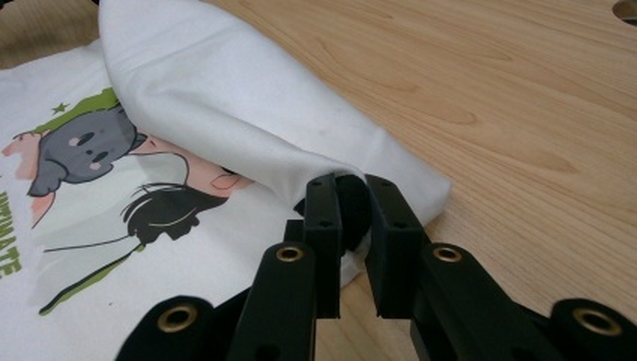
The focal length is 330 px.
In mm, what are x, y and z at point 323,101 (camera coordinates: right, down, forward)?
(3, -40, 166)

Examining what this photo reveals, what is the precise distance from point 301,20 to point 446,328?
0.908ft

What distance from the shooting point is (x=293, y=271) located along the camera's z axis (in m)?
0.064

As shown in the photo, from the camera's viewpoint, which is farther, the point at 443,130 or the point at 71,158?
the point at 71,158

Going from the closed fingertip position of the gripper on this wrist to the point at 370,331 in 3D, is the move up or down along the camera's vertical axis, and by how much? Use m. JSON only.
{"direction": "down", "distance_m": 0.049}

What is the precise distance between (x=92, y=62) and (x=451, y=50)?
0.285m

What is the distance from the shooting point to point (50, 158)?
0.203 meters

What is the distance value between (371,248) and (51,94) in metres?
0.287

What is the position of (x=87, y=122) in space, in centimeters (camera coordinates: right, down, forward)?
(-15.6, -3.9, 22.0)

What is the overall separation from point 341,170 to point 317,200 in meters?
0.024

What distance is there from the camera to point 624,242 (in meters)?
0.127

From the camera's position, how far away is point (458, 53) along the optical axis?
8.62 inches

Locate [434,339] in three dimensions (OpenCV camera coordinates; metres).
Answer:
(0.024, 0.032, 0.066)

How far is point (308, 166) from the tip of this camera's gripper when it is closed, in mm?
17

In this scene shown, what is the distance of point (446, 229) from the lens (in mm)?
137

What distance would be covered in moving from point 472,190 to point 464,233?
0.079ft

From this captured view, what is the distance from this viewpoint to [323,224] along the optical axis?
7.7 centimetres

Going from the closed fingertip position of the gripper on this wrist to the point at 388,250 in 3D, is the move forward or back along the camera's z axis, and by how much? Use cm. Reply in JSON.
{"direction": "back", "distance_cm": 3.9}

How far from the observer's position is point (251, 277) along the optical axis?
135 millimetres

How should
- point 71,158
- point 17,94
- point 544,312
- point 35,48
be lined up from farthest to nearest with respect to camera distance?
point 35,48 → point 17,94 → point 71,158 → point 544,312

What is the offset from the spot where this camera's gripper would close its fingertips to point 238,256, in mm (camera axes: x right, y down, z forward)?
(-44, 27, 30)

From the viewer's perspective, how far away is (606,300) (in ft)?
0.380

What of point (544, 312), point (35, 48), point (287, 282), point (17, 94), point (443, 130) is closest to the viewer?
point (287, 282)

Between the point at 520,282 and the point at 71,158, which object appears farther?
the point at 71,158

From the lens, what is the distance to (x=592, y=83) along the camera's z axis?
7.27 inches

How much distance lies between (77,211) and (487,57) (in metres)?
0.261

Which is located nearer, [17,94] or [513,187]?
[513,187]
